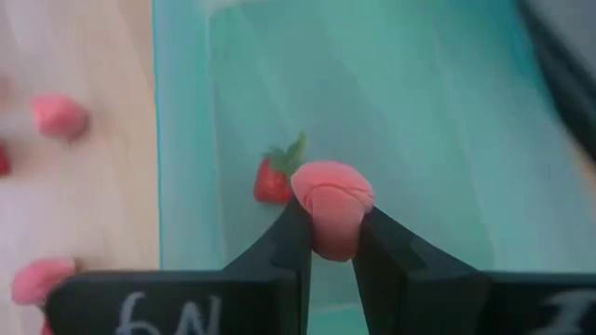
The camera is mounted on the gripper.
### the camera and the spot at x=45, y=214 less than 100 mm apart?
no

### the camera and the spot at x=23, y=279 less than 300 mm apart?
yes

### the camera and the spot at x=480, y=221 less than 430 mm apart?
yes

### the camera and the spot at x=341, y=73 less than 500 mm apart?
yes

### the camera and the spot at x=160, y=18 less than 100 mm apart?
no

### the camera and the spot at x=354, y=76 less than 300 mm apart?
yes

